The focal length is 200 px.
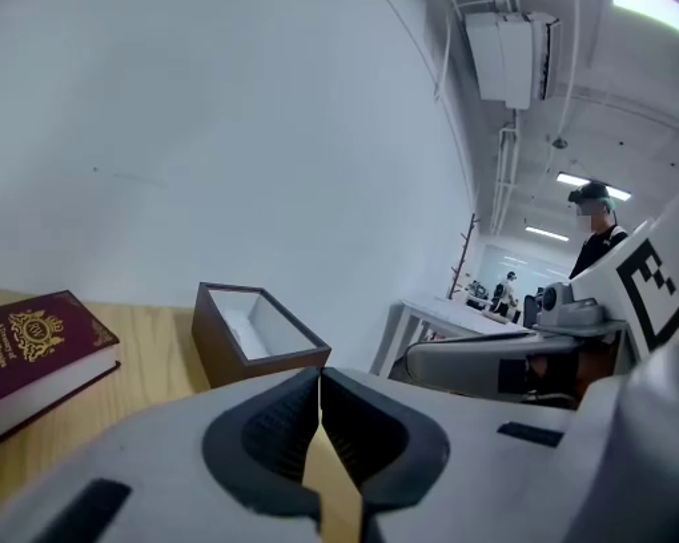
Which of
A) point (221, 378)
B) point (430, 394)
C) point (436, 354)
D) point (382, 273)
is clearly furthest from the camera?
point (382, 273)

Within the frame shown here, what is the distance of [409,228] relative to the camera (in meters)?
1.065

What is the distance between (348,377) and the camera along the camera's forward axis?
0.095 metres

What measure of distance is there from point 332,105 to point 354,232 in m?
0.410

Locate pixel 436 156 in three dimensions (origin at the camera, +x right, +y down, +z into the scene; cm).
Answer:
(63.7, -73.8, 115.4)

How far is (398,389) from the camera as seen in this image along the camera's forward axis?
0.249 feet

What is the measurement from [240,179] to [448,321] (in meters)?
1.126

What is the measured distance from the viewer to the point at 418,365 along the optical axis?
0.124m

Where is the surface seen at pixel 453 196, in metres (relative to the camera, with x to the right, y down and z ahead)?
(1.046, -0.678, 1.676)

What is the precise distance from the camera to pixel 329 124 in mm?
492

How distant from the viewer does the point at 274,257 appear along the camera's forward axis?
0.487 m

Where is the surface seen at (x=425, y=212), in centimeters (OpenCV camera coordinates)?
(54.0, -36.7, 120.0)

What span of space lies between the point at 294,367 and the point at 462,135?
2390mm

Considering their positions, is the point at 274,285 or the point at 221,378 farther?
the point at 274,285

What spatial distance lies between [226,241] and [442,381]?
0.426 meters

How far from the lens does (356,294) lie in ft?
2.725

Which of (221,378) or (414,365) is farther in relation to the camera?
(221,378)

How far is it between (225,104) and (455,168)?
6.309 ft

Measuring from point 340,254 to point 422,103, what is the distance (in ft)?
3.237

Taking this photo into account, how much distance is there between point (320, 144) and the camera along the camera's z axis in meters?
0.491

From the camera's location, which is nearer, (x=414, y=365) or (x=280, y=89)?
(x=414, y=365)

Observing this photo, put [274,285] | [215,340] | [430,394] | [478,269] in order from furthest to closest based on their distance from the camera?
[478,269] → [274,285] → [215,340] → [430,394]

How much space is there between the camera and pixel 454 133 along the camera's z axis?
1.408m
